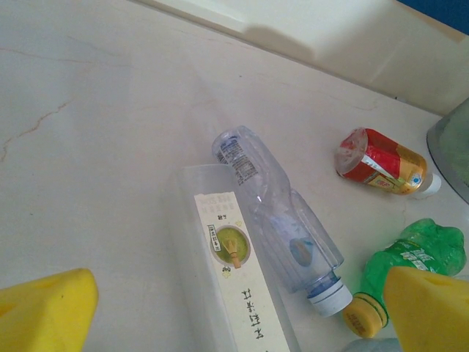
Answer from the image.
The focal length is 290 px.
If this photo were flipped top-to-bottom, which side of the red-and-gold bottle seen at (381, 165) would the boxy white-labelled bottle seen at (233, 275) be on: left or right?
left
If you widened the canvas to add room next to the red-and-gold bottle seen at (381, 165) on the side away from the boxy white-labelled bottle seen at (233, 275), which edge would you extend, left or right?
right
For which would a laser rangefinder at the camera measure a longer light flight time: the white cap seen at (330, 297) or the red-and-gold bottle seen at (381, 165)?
the red-and-gold bottle
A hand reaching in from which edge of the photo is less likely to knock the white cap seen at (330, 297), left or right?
left
